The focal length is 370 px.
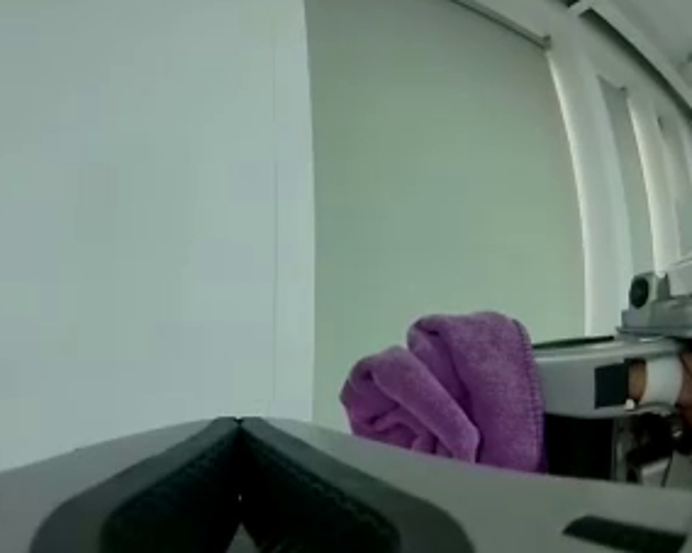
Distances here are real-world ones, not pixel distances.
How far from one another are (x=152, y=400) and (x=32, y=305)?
32.1 cm

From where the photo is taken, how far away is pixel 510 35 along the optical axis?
1.735 metres

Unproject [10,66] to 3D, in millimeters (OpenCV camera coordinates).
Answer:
(-719, -475, 515)

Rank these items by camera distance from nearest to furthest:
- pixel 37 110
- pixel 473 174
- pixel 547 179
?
pixel 37 110 < pixel 473 174 < pixel 547 179

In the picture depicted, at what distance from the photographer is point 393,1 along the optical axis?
1.331 m

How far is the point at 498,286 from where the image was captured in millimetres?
1483

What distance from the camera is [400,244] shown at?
1.231 m

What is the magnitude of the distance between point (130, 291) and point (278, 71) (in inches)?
25.88

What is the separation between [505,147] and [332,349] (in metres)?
1.170

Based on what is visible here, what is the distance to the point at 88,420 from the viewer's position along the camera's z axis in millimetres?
610

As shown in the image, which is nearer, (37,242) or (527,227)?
(37,242)

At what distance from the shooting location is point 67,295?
59.5 cm

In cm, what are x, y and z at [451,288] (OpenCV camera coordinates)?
(37.6, 4.5, 134.8)

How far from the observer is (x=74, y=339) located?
1.971 feet

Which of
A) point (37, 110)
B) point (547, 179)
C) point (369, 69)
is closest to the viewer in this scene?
point (37, 110)

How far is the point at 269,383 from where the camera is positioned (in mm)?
814

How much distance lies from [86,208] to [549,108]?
2154 mm

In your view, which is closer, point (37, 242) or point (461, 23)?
point (37, 242)

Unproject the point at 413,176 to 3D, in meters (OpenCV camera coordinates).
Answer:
(0.240, -0.341, 1.283)

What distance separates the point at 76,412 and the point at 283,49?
1.012 meters

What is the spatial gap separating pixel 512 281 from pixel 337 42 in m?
1.140

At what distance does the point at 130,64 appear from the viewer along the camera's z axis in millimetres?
660
